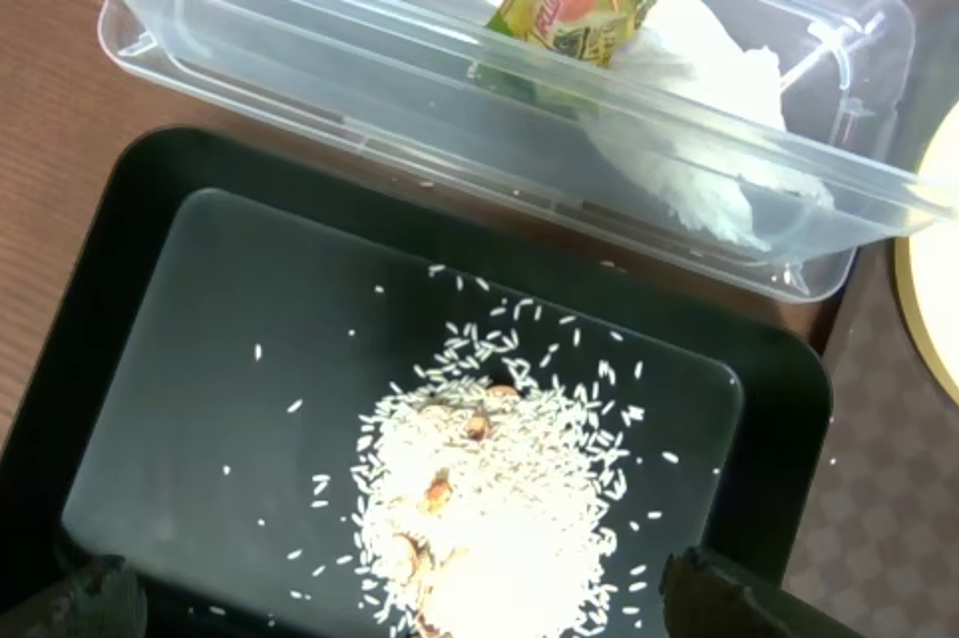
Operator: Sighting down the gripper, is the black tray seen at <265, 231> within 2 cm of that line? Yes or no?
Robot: No
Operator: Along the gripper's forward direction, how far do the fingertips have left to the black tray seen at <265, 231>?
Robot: Around 19.3 cm
